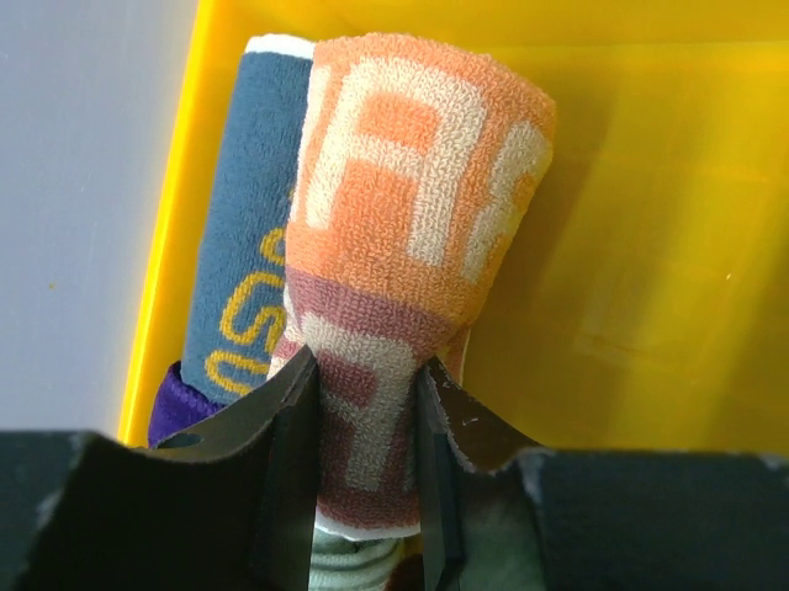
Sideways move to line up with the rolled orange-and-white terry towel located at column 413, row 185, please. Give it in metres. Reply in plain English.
In the left-right direction, the rolled orange-and-white terry towel located at column 413, row 185 is displaced from the claw by 0.011 m right.
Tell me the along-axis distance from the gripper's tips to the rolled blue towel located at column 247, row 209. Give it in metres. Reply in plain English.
Moving straight along its axis, the tool tip reaches the level of the rolled blue towel located at column 247, row 209 after 0.052 m.
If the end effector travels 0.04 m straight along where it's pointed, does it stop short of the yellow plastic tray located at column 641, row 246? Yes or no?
No.
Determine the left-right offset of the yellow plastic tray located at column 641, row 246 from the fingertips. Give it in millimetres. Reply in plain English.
The left/right displacement of the yellow plastic tray located at column 641, row 246 relative to the tool tip is 76 mm right.
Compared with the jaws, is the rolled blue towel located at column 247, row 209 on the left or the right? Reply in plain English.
The lateral correction needed for the rolled blue towel located at column 247, row 209 is to the left.
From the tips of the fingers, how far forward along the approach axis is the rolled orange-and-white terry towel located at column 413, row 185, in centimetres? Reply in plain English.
The gripper's remaining advance to be level with the rolled orange-and-white terry towel located at column 413, row 185 is 1.2 cm.
